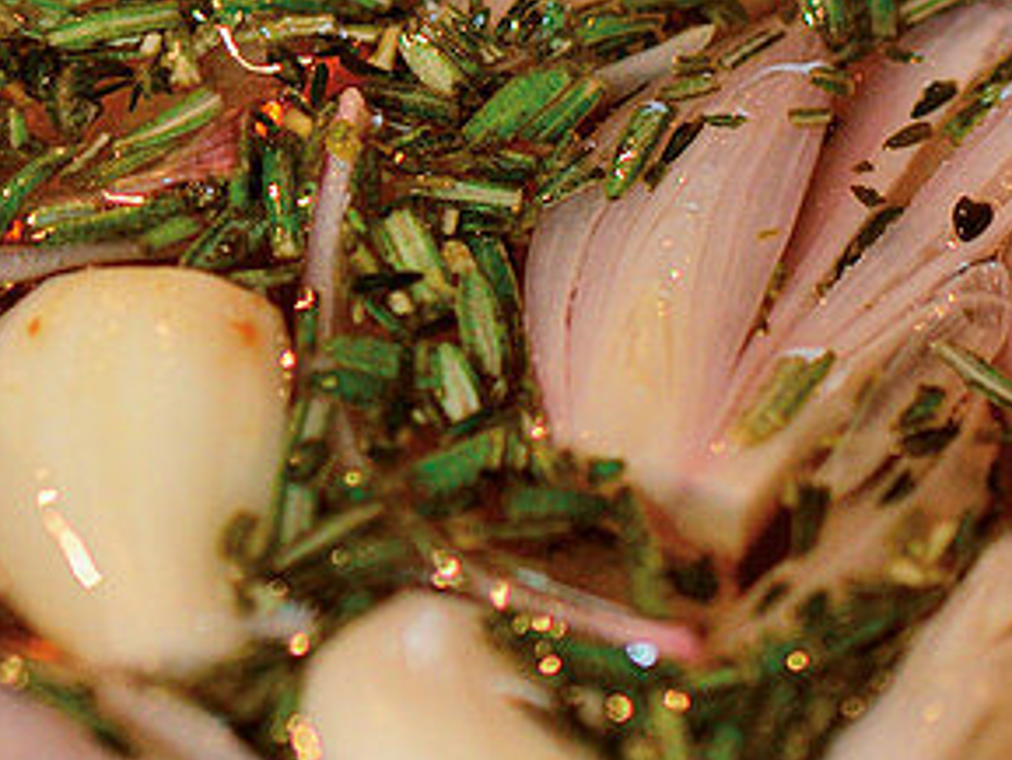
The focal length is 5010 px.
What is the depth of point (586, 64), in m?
0.29
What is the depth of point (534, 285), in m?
0.28
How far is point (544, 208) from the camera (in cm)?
28.0
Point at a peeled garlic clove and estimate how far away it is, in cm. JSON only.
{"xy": [117, 457], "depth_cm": 26.3}
